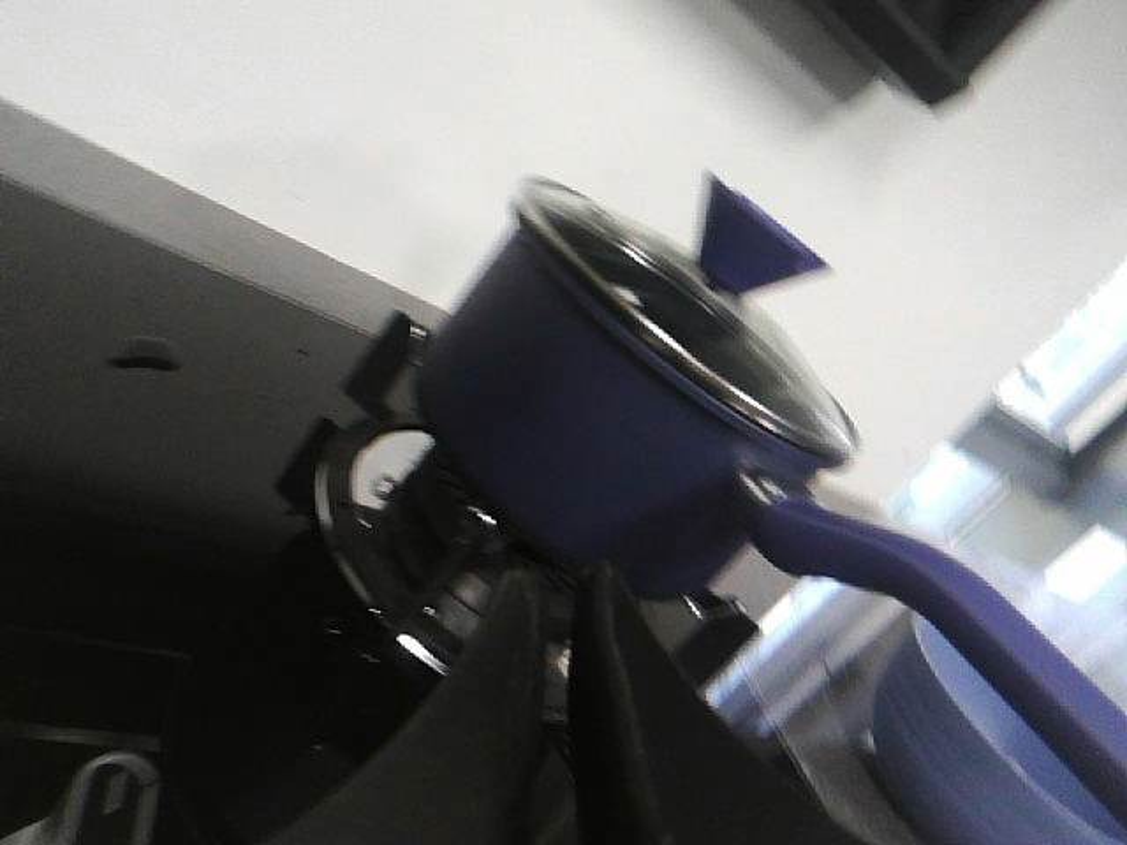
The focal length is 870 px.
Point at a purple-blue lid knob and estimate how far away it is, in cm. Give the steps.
Position in the image: (749, 250)
Opposite edges: (715, 285), (770, 217)
Size in pixels = sqrt((770 - 715)**2 + (285 - 217)**2) = 87 px
Physical size ~ 3.2 cm
Depth = focal length * physical size / size in pixels = 870 * 3.2 / 87 = 32.0 cm
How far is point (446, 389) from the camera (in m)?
0.304
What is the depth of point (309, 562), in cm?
33.2
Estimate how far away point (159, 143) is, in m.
0.499
